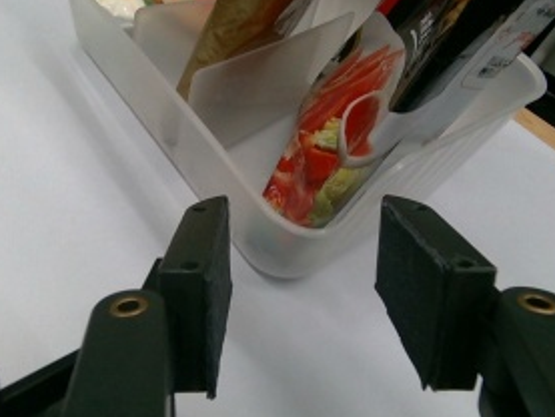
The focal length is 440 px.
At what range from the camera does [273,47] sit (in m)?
0.210

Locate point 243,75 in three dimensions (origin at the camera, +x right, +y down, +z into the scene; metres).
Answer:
(-0.016, -0.064, 0.208)

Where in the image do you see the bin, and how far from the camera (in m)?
(145, 91), 0.212 m

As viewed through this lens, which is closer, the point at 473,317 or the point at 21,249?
the point at 473,317

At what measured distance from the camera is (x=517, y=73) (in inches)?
8.10

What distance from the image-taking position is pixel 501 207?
281 mm

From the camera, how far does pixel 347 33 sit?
0.259m

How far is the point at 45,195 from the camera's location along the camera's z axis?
7.90 inches

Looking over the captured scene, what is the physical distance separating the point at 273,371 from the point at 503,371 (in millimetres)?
126

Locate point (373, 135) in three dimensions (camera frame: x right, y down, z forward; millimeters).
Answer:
(29, -22, 133)

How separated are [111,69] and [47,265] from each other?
0.118m

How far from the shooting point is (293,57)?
230mm

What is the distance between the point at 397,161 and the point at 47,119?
18.7 cm

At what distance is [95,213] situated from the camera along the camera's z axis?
0.202 m

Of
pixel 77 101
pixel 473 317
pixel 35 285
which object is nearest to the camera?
pixel 473 317

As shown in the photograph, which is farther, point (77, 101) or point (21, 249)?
point (77, 101)

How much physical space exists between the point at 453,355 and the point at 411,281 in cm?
1.5

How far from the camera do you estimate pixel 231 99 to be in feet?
0.705
